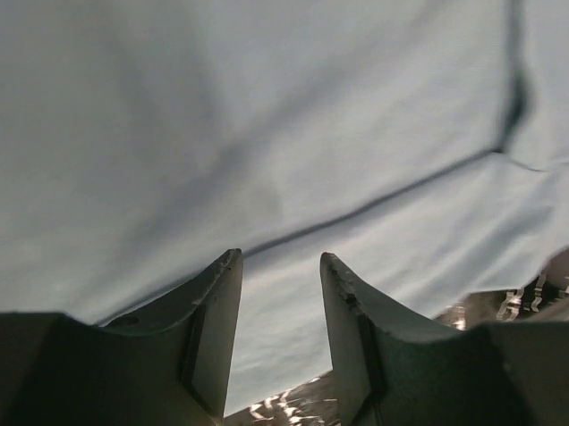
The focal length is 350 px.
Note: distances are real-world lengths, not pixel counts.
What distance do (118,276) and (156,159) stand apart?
2.31 inches

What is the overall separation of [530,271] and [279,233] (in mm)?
220

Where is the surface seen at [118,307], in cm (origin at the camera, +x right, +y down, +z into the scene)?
(-8.0, 4.6, 16.8)

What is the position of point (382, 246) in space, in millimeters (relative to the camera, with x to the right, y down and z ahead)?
(62, 21, 219)

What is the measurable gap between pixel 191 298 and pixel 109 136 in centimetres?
8.3

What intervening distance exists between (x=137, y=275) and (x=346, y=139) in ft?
0.40

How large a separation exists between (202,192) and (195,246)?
28 millimetres

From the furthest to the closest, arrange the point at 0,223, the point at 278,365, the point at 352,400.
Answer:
the point at 278,365, the point at 0,223, the point at 352,400

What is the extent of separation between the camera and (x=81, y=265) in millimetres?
153

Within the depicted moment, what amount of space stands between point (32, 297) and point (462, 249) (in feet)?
0.84

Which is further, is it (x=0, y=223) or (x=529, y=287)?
(x=529, y=287)

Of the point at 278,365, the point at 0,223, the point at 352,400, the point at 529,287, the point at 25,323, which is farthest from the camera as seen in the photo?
the point at 529,287

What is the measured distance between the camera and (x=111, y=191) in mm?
145

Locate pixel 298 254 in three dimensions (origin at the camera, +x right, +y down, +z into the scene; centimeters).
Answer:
(0.8, 2.4, 19.6)

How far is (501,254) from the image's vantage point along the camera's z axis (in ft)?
0.85

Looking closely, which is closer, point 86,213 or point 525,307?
point 86,213

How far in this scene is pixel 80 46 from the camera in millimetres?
123

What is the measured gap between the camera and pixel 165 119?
142 mm

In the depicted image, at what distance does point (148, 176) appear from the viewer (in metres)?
0.15

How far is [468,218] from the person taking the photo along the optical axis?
0.24 meters

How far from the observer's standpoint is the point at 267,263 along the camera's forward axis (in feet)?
0.63

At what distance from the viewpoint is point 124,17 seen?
0.406ft

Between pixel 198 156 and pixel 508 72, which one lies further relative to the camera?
pixel 508 72
